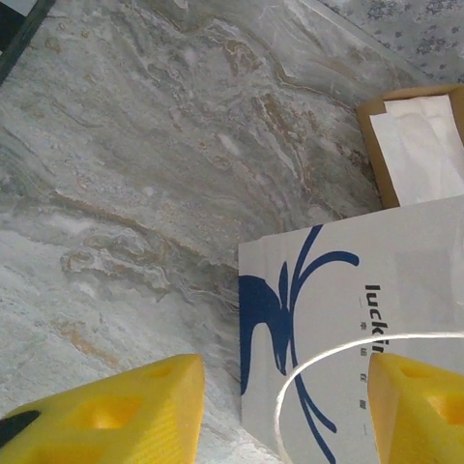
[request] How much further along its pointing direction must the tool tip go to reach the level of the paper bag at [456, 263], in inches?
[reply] 4.0 in.
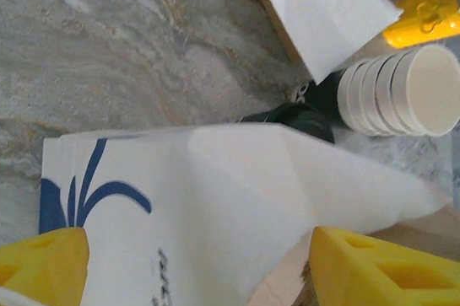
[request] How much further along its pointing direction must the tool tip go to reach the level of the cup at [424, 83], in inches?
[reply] 9.0 in.
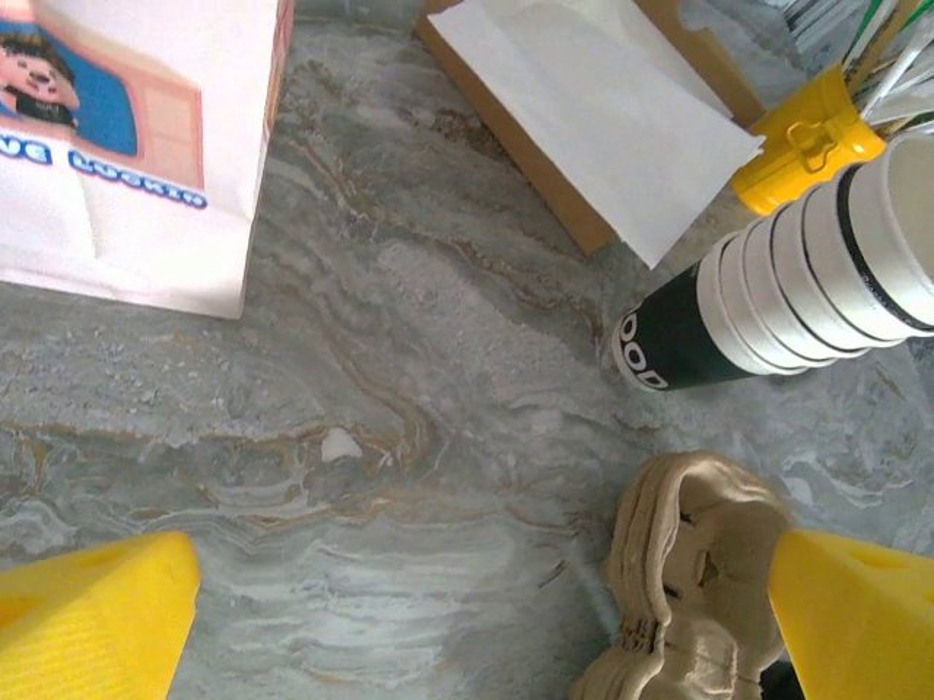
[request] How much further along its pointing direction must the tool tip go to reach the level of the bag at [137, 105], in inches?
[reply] 4.0 in.
